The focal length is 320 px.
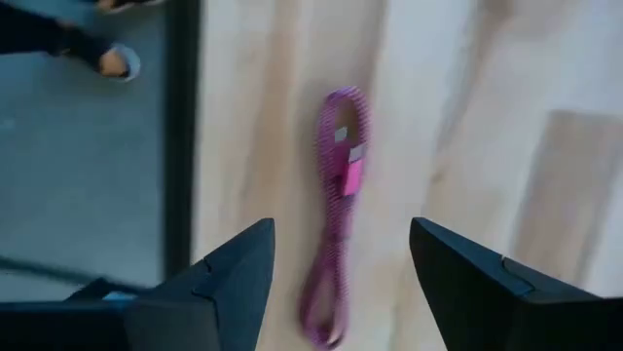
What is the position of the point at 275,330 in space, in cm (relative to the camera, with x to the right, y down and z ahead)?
(-2.8, 10.2, 20.8)

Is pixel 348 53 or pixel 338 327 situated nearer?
pixel 348 53

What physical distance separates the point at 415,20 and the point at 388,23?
1.3cm

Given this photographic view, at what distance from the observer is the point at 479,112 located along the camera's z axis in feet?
0.530

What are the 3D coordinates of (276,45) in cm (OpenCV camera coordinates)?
(-2.2, -6.9, 16.7)

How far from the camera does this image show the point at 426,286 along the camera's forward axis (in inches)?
3.66

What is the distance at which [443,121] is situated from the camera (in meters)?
0.165

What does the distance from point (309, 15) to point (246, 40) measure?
0.036 m

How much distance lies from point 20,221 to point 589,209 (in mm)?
1391

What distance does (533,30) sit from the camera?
150 millimetres

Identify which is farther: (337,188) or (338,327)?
(338,327)

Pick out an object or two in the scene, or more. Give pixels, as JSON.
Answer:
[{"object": "pink cable", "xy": [336, 209]}]

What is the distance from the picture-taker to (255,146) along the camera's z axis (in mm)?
181

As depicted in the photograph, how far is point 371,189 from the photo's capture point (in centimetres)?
17.8

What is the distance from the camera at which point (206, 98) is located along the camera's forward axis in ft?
0.585

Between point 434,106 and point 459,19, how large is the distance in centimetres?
4.3

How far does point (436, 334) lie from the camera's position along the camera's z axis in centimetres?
19.4
